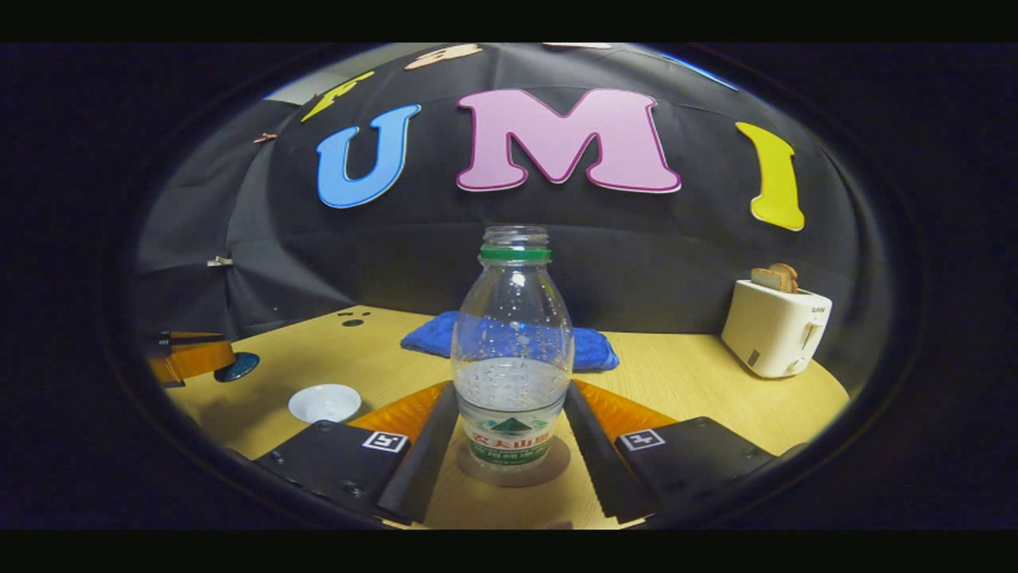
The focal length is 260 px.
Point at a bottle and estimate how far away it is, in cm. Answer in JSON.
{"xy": [514, 348], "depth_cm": 11.2}
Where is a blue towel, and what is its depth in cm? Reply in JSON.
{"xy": [595, 359], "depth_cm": 36.4}
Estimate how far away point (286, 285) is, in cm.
54.0
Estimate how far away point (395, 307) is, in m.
0.646
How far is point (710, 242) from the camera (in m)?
0.398
